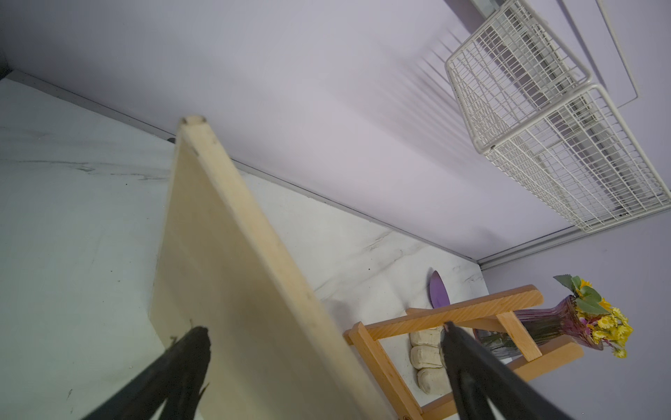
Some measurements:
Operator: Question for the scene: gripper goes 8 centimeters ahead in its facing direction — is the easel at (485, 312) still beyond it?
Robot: yes
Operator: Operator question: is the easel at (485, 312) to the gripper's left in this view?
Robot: no
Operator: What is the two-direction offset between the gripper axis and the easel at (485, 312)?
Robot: right by 20.4 centimeters, then down by 16.7 centimeters
